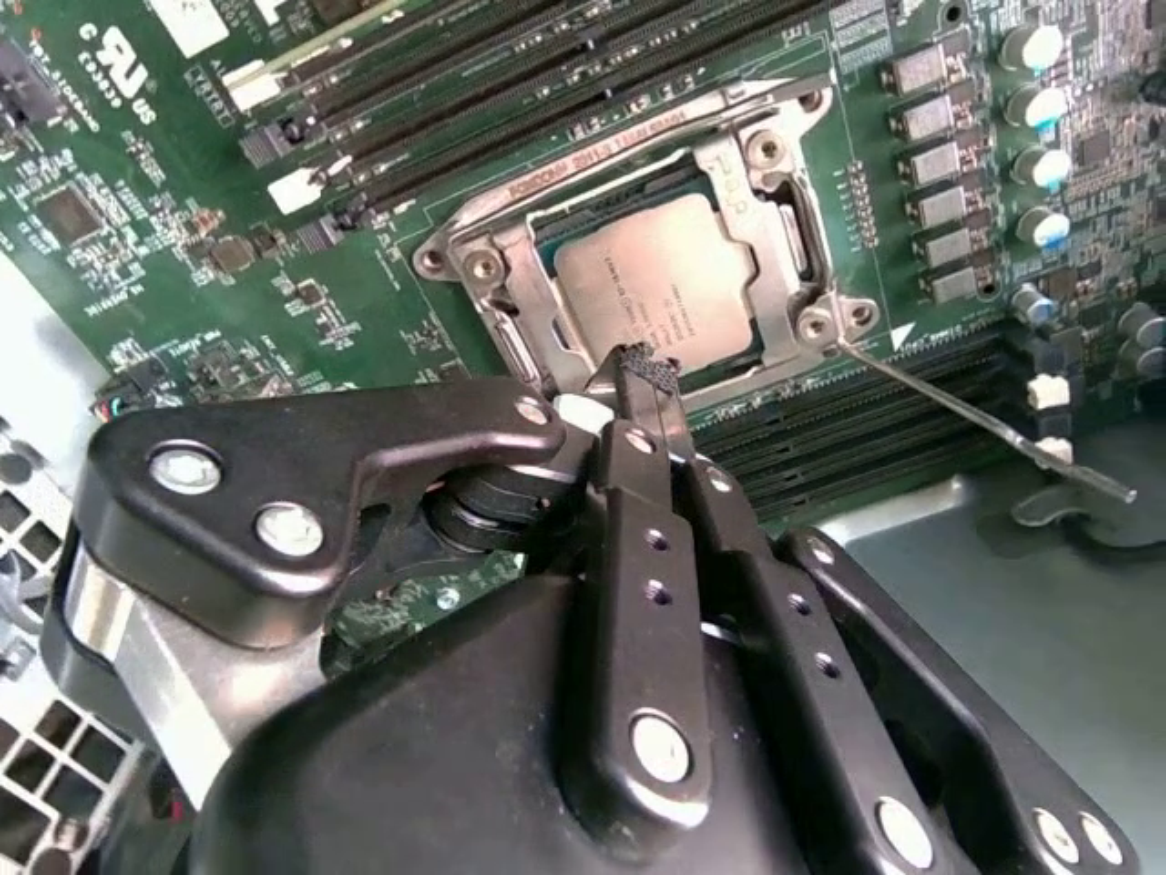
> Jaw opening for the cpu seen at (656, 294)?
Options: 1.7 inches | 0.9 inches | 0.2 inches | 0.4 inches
1.7 inches
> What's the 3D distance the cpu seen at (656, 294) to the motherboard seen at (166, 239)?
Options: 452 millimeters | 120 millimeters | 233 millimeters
120 millimeters
